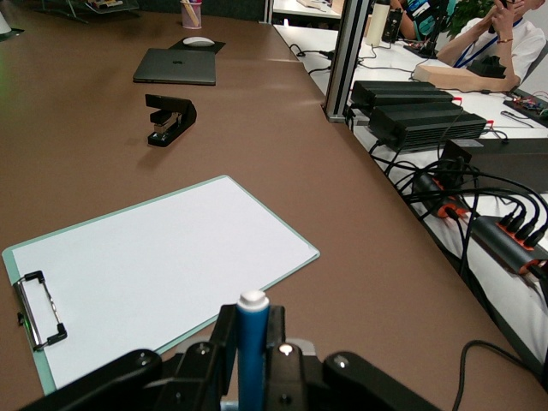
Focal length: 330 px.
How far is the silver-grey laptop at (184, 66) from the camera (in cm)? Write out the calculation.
True span ≈ 21.1 cm
Opposite edges: (140, 64), (215, 68)
Span in pixels = √((215 - 140)² + (68 - 64)²) = 75 px
Distance from the camera = focal length × true span / span in pixels = 330 × 21.1 / 75 = 92.8 cm
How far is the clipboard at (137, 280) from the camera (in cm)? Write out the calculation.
True span ≈ 30.1 cm
Opposite edges: (33, 318), (289, 227)
Span in pixels = √((289 - 33)² + (318 - 227)²) = 272 px
Distance from the camera = focal length × true span / span in pixels = 330 × 30.1 / 272 = 36.5 cm
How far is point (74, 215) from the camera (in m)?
0.438
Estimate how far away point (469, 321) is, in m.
0.371
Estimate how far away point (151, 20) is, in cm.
148.3
